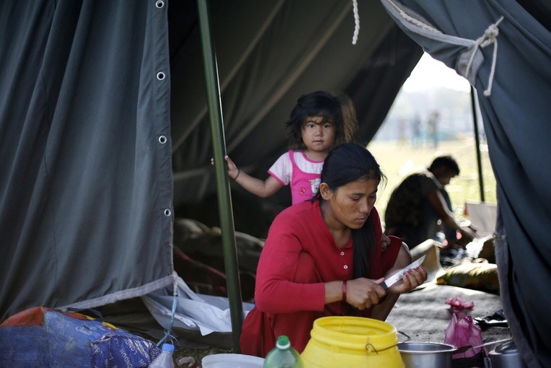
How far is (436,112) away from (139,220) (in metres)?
25.7

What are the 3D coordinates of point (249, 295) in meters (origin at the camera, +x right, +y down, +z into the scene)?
(-0.17, 0.75, 4.68)

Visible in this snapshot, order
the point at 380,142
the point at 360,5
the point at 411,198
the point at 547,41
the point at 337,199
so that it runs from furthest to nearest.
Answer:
the point at 380,142 → the point at 411,198 → the point at 360,5 → the point at 337,199 → the point at 547,41

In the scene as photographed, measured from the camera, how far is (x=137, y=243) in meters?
3.30

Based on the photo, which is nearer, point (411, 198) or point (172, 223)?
point (172, 223)

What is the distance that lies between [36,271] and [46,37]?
119 centimetres

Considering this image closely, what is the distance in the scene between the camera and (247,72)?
489 cm

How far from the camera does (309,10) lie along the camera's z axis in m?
4.82

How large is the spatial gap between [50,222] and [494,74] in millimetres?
2242

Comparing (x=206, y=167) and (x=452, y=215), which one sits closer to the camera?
(x=206, y=167)

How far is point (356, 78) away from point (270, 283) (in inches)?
102

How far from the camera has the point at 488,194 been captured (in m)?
12.0

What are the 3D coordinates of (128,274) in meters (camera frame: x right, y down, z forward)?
(-0.71, 0.44, 3.34)

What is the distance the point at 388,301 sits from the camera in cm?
314

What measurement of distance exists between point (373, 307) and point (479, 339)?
535 millimetres

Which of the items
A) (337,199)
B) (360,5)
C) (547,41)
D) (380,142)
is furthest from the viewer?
(380,142)

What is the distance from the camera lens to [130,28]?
3420mm

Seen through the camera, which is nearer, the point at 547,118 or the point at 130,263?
the point at 547,118

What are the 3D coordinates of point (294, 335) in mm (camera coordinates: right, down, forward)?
(84, 667, 3035)

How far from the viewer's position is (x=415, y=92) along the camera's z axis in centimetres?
6494

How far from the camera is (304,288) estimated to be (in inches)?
112

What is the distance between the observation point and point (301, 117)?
3855 millimetres

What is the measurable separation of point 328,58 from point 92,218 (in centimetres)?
226
